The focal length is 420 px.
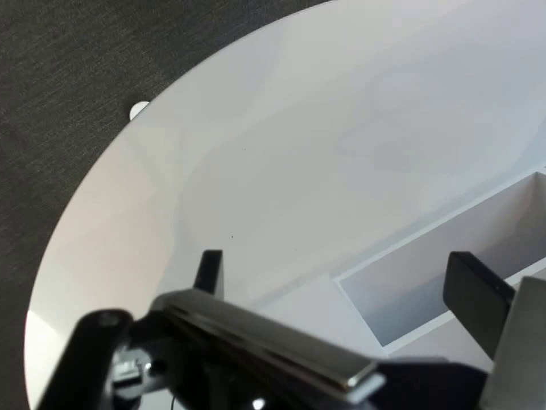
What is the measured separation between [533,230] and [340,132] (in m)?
0.24

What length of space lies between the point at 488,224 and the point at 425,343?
178 millimetres

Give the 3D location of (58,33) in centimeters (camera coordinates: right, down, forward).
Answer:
(-53.2, -42.5, 101.7)

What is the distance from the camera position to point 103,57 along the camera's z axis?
105.7 cm

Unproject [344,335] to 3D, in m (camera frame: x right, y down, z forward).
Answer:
(0.063, 0.114, 0.369)

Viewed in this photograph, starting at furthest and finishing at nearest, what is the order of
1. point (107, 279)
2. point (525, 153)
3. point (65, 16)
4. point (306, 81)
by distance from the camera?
1. point (65, 16)
2. point (525, 153)
3. point (107, 279)
4. point (306, 81)

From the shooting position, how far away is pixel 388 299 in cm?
46.7

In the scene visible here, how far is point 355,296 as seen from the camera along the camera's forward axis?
1.498 ft

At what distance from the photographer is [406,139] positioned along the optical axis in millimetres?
478

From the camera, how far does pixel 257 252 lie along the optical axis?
0.49m

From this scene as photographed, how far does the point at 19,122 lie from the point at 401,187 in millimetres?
1017

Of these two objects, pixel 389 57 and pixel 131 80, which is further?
pixel 131 80

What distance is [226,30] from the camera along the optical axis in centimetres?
109.1

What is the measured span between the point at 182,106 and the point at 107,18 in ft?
2.56

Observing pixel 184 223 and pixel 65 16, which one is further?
pixel 65 16

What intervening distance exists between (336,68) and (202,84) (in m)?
0.14

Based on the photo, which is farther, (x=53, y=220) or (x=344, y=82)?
(x=53, y=220)

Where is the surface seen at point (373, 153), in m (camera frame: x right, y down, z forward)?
(0.113, -0.058, 0.476)

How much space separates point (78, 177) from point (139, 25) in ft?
1.45

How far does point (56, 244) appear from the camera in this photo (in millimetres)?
440

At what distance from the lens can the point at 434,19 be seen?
0.44 m

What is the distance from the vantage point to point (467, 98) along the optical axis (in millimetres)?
475

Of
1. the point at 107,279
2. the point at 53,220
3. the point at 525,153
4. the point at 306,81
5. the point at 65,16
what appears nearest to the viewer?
the point at 306,81
